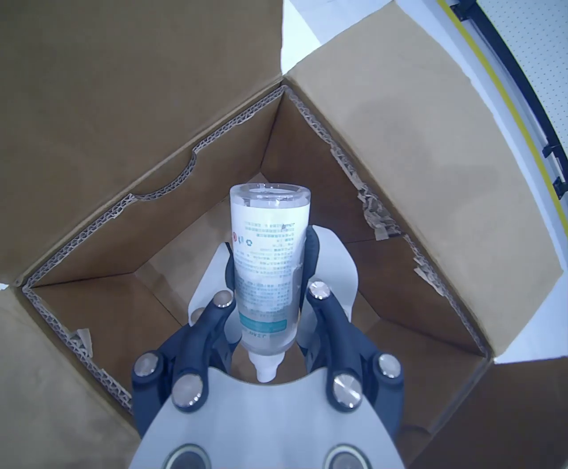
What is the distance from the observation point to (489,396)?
15.9 centimetres

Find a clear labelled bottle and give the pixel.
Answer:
(268, 212)

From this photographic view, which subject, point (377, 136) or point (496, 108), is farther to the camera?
point (496, 108)

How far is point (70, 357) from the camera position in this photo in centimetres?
11.7

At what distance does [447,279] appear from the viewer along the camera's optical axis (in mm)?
170

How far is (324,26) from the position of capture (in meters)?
1.062

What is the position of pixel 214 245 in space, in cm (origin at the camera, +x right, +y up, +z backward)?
(-8.6, -1.9, -28.6)

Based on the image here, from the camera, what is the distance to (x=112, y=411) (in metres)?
0.118

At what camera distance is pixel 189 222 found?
27.2cm

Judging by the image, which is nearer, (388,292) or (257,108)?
(257,108)

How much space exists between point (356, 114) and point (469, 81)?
11.3cm

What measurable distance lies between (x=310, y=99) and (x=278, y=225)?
0.382 ft

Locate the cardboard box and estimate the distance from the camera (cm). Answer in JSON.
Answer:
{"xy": [399, 133], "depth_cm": 16.4}

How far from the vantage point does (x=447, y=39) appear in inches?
48.77

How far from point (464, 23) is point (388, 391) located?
231.4 cm

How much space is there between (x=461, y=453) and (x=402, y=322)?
135mm

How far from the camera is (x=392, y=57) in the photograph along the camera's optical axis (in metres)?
0.163

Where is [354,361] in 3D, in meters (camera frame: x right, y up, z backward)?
(0.023, -0.040, -0.065)

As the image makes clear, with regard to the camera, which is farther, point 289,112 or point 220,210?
point 220,210
